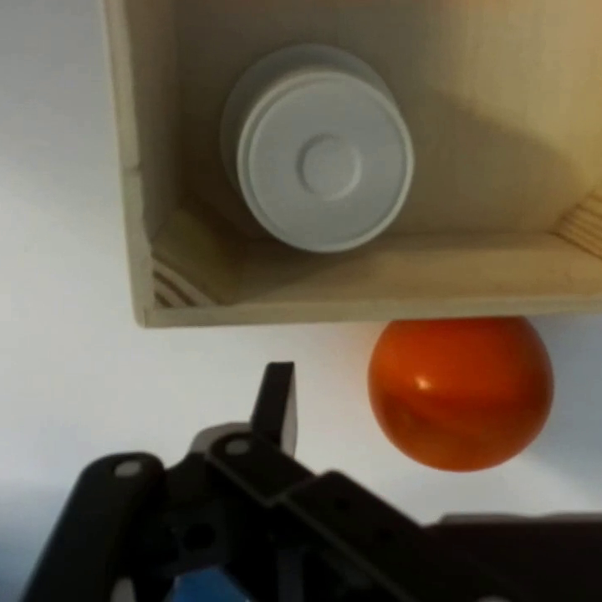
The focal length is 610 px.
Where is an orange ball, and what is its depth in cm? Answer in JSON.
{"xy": [461, 410], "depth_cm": 15.5}
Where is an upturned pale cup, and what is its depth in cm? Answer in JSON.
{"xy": [327, 160], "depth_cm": 11.8}
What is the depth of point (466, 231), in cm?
17.9
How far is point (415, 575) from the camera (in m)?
0.07
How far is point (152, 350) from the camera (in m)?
0.19
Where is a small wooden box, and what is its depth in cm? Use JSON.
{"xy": [438, 312], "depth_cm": 13.3}
